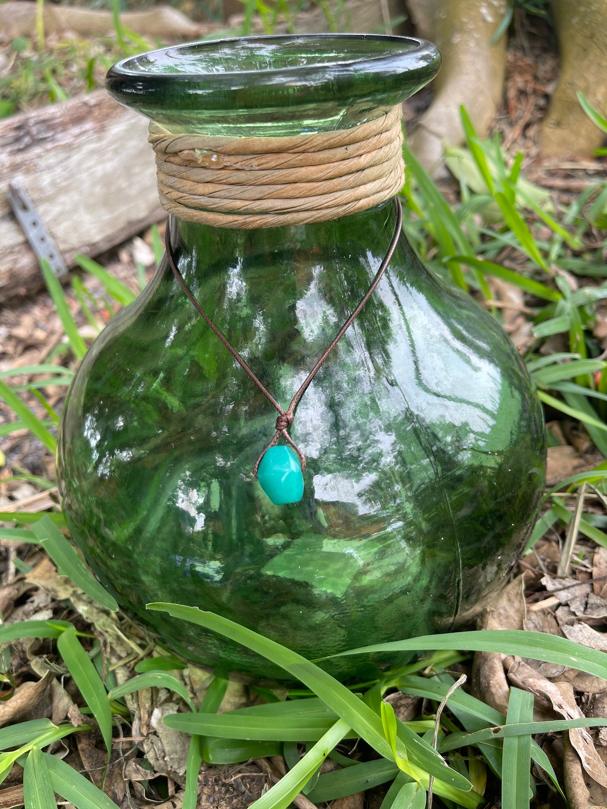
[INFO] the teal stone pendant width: 1.6 centimeters.
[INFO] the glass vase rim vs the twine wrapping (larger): The glass vase rim.
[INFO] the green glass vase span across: 18.3 centimeters.
